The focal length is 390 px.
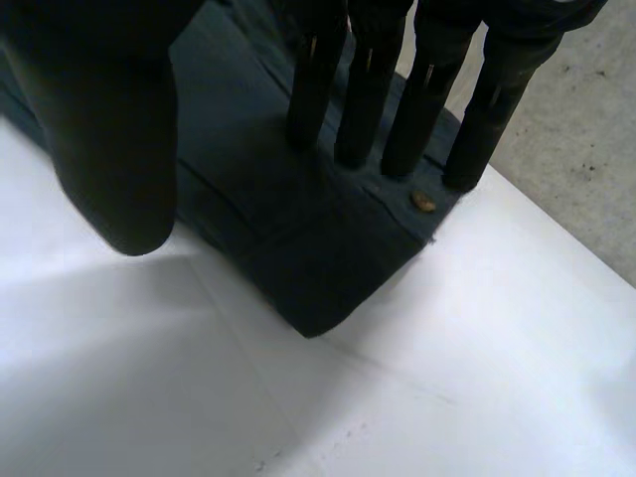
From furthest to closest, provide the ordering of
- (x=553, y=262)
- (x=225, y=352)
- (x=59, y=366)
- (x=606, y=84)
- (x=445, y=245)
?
(x=606, y=84) > (x=553, y=262) > (x=445, y=245) > (x=225, y=352) > (x=59, y=366)

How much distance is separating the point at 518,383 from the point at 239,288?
148 mm

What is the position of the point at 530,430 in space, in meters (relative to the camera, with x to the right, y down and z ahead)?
(0.096, 0.087, 0.172)

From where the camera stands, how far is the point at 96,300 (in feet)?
0.379

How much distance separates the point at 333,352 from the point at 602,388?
0.196 meters

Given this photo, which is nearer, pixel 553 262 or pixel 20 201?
pixel 20 201

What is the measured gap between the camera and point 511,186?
0.551 metres

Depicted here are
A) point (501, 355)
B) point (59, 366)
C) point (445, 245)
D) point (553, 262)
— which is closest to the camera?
point (59, 366)

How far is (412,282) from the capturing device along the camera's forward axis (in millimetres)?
213

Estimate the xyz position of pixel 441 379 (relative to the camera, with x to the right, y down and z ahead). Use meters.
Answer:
(0.055, 0.062, 0.168)

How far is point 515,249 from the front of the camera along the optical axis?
1.125ft

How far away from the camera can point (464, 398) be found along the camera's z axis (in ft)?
0.544

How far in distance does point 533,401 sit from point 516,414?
2.0 centimetres

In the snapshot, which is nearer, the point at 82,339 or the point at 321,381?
the point at 82,339

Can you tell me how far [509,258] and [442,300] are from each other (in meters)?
0.135

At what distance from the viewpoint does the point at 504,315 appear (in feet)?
0.783

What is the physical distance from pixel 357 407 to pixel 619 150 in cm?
53.2

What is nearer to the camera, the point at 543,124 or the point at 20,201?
the point at 20,201

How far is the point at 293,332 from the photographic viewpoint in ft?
0.475

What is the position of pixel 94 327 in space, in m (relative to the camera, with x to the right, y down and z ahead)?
(-0.062, 0.026, 0.109)

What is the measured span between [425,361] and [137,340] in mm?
118

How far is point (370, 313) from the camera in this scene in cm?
17.5

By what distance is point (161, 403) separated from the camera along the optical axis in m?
0.104
